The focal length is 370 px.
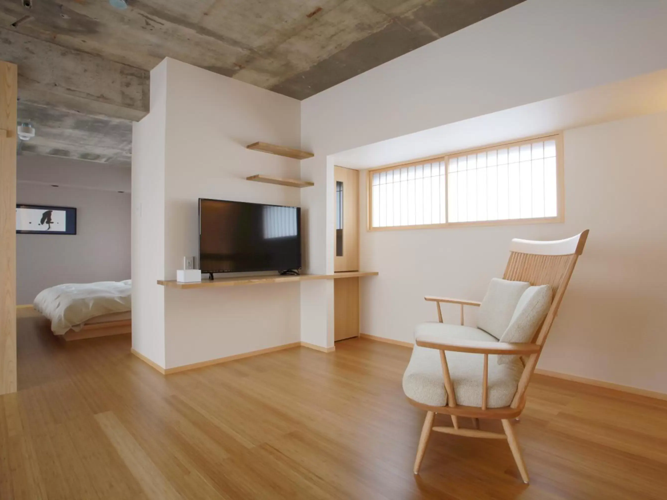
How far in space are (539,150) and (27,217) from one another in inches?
332

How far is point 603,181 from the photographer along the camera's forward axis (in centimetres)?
289

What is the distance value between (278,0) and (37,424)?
320 centimetres

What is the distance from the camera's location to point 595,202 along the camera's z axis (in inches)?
115

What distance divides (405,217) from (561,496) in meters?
3.13

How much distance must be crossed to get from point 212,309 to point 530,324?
2798mm

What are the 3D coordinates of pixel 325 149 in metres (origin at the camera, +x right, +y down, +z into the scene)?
(-0.08, -1.09, 4.03)

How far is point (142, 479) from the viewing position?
5.69 feet

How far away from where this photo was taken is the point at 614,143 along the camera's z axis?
2847 mm

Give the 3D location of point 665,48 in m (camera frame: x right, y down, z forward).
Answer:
(1.83, -1.11, 2.00)

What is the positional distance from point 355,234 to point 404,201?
76 centimetres

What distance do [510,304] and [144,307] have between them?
3.28 metres

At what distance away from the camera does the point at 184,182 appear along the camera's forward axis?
134 inches

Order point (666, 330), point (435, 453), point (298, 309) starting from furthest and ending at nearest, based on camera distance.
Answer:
point (298, 309) → point (666, 330) → point (435, 453)

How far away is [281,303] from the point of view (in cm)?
412

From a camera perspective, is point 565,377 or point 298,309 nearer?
point 565,377

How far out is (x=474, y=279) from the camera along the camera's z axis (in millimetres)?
3603

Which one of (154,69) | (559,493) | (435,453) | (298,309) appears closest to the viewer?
(559,493)

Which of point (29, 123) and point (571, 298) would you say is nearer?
point (571, 298)

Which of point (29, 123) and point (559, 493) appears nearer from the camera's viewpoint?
point (559, 493)

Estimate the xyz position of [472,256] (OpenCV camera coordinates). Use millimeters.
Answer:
(1378, 68, 3636)

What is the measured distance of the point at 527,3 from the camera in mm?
2533

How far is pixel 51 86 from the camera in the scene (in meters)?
3.21
